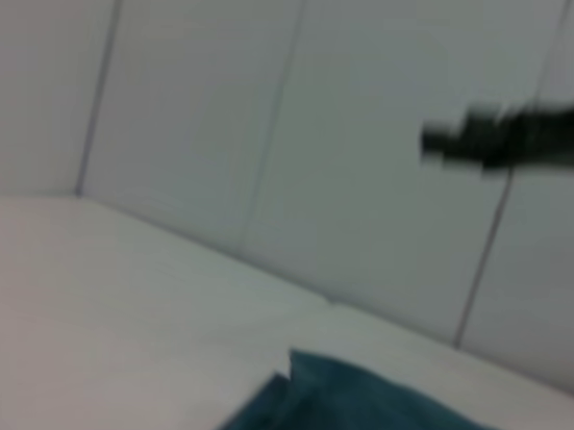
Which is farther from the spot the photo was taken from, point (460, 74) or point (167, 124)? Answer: It would be point (167, 124).
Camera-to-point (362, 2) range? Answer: About 0.982 m.
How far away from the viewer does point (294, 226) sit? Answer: It's roughly 1.037 m from the lens.
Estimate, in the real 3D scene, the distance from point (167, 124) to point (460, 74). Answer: Roughly 0.532 m.
